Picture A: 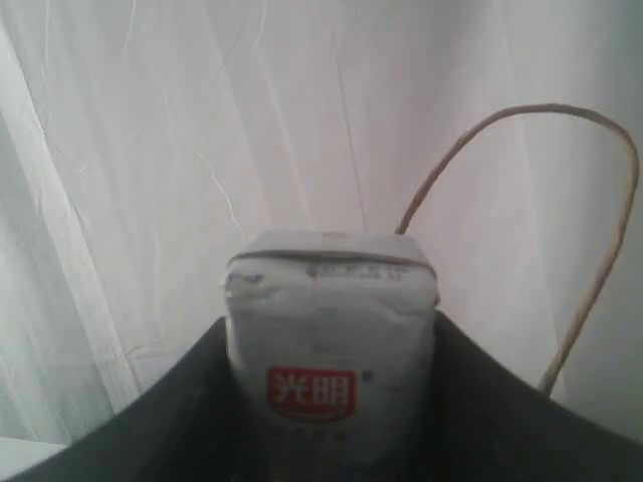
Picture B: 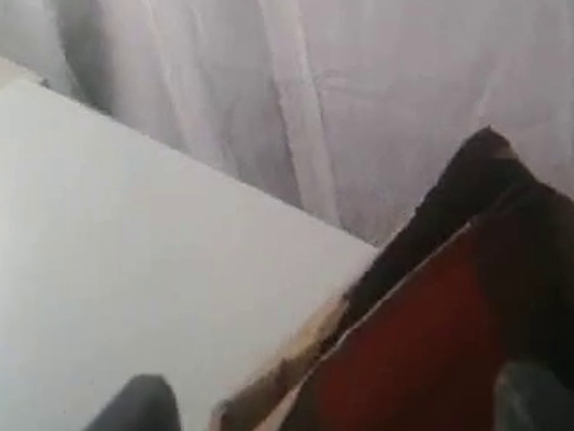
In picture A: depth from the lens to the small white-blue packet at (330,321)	4 inches
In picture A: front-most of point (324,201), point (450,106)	Point (450,106)
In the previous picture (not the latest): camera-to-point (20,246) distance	26 inches
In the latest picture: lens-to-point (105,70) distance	44 inches
